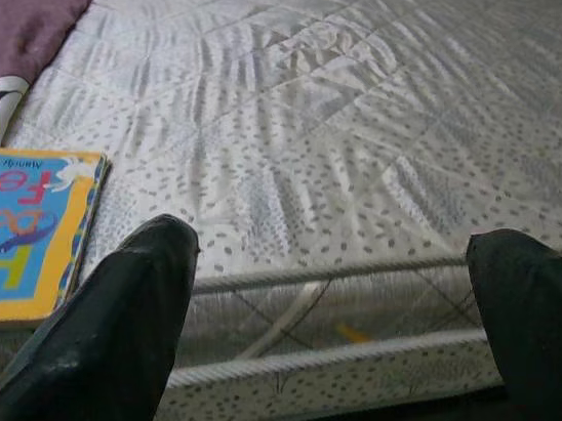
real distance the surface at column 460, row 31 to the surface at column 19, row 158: 687 mm.
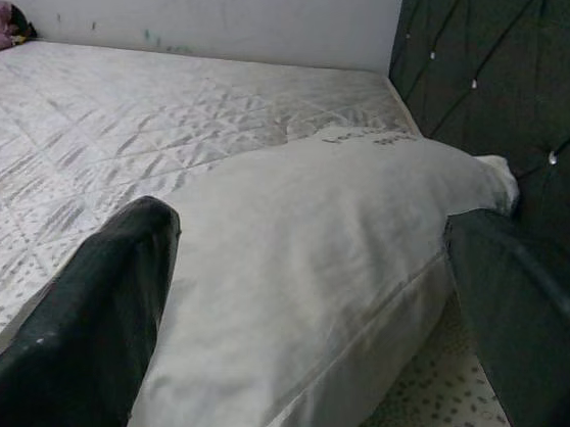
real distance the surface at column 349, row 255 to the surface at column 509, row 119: 421 mm.
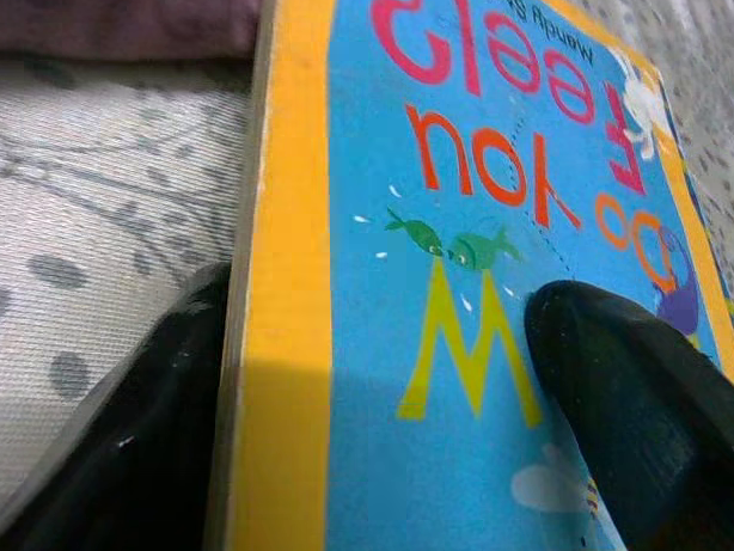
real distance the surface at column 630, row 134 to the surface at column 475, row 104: 73 mm.
